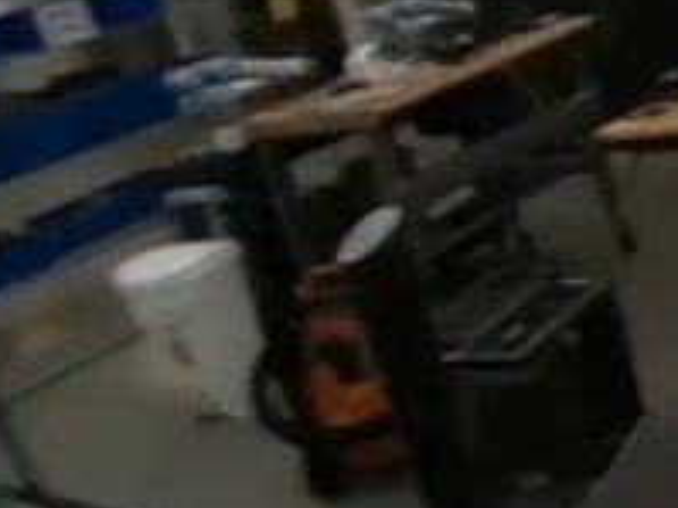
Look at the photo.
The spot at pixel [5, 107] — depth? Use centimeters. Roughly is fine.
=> The spot at pixel [5, 107] sits about 551 cm away.
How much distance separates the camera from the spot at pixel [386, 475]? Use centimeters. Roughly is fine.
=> It's about 331 cm away.
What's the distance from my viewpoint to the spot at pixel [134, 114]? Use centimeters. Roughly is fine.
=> About 571 cm.
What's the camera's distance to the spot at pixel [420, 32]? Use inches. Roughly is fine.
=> Estimated at 167 in.
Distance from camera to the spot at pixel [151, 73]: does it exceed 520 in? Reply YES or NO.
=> NO
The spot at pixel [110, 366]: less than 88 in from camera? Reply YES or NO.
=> NO
